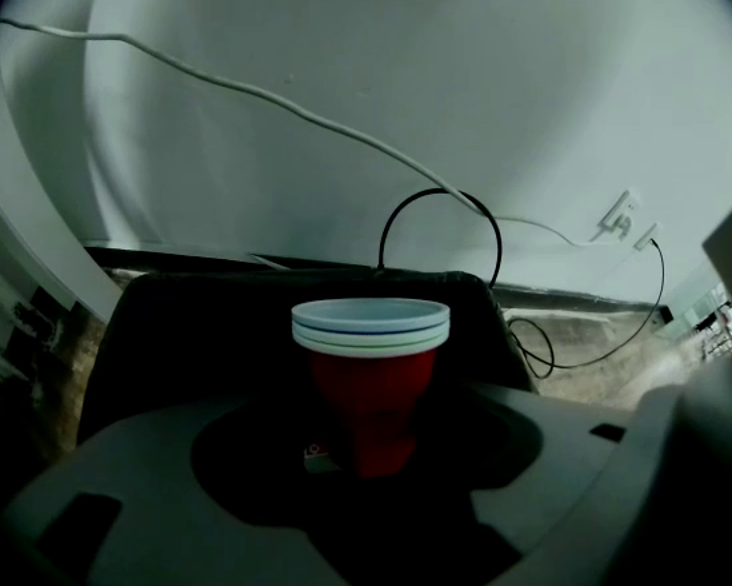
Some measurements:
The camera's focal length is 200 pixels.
**Along the viewing direction, how far away is point (x=486, y=232)?
(A) 644 millimetres (B) 303 millimetres**
(B)

**how far away is point (x=507, y=314) from the camera in this shot
(A) 310 millimetres (B) 516 millimetres**
(B)

**From point (x=532, y=160), how far is point (x=486, y=232)?
(A) 258 millimetres (B) 137 millimetres**
(B)

**hey which is further back, point (x=206, y=227) or point (x=532, y=160)
(A) point (x=206, y=227) (B) point (x=532, y=160)**
(A)

